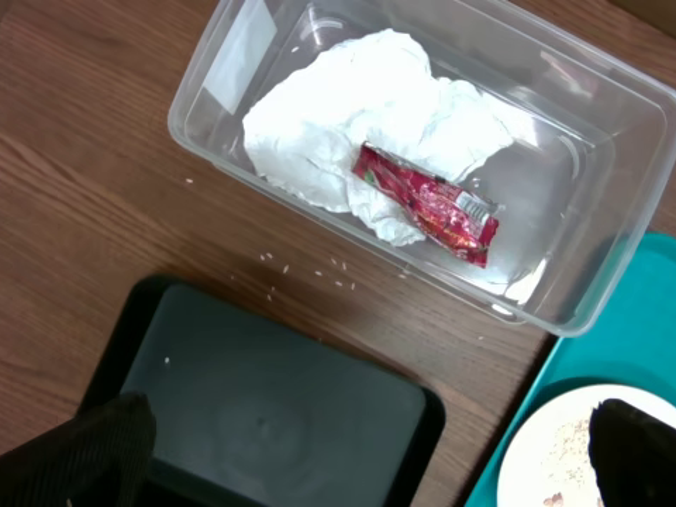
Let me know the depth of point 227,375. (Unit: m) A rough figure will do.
About 0.41 meters
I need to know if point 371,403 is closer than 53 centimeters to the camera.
Yes
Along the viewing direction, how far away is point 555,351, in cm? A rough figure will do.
About 38 centimeters
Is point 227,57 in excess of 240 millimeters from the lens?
Yes
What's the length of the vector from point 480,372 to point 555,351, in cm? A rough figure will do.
About 7 centimeters
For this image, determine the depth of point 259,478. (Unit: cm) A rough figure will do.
About 40 centimeters
